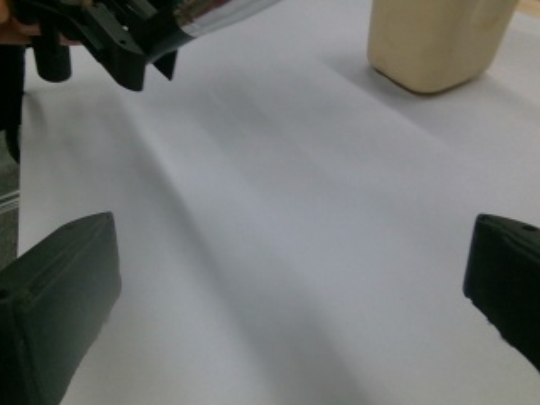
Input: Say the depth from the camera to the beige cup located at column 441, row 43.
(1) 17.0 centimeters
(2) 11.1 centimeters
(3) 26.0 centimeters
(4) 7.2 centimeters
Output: 3
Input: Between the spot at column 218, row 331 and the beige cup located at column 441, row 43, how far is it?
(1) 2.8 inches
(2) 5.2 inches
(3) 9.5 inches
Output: 3
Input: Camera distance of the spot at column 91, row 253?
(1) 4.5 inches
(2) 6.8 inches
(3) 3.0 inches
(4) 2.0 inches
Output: 3
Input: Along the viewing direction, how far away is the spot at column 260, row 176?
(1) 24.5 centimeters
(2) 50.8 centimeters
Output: 1
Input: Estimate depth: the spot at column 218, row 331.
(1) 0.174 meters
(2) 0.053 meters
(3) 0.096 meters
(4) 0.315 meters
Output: 1
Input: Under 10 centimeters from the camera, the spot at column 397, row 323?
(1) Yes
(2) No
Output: 2
